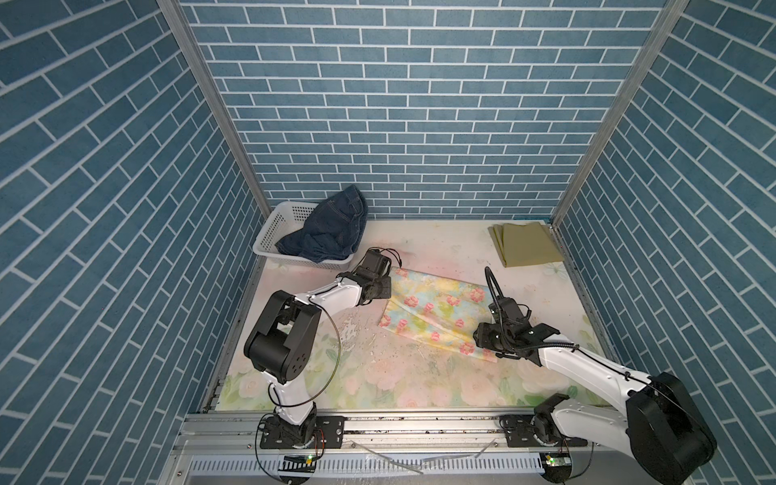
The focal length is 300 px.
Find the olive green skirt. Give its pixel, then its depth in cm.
(533, 243), 113.2 cm
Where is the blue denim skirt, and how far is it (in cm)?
(336, 226), 116.5 cm
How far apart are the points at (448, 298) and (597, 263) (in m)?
0.528
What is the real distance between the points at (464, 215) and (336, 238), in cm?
55.1
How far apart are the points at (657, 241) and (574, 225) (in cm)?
39.1
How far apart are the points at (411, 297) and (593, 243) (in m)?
0.664
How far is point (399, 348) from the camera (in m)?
0.897
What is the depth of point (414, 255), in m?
1.129
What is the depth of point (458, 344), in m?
0.898
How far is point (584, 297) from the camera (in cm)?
106.8
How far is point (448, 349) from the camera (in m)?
0.881
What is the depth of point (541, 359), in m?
0.606
